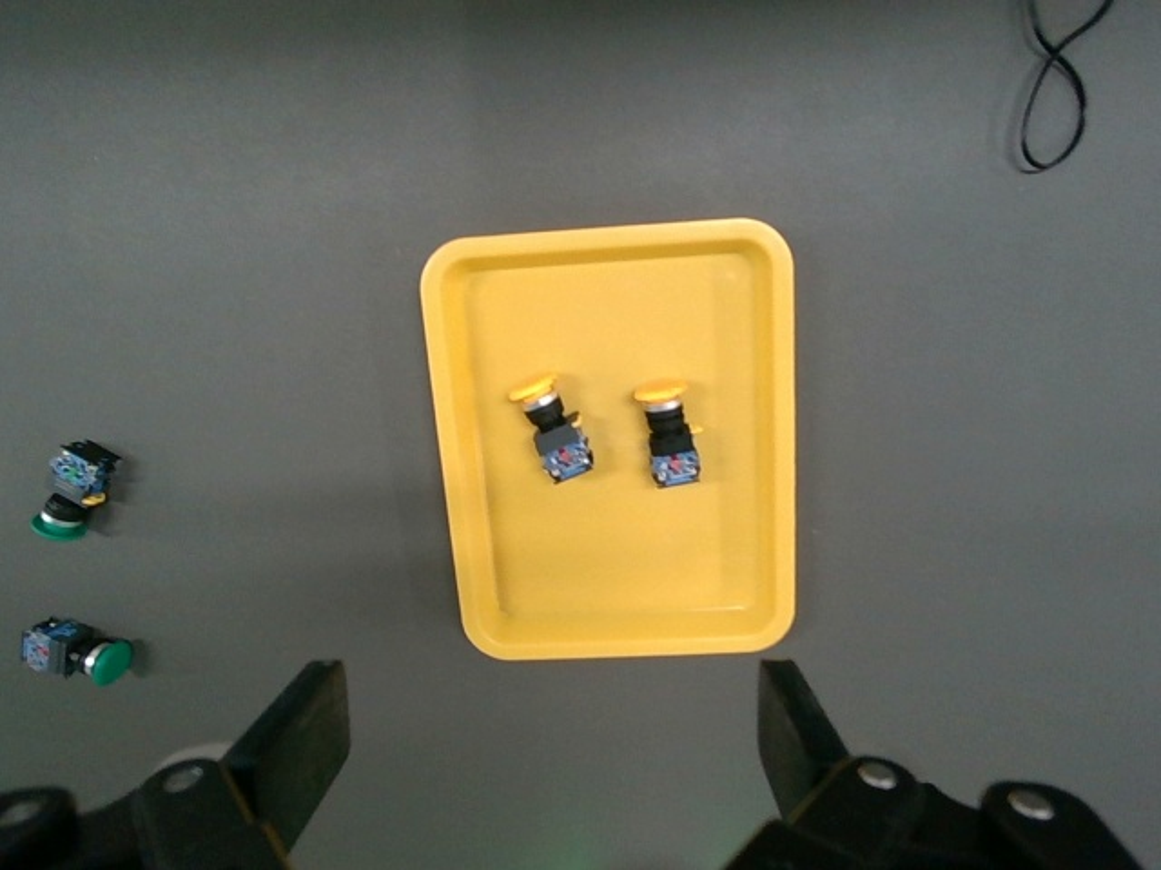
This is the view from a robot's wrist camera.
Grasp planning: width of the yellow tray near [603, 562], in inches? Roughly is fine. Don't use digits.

Ten inches

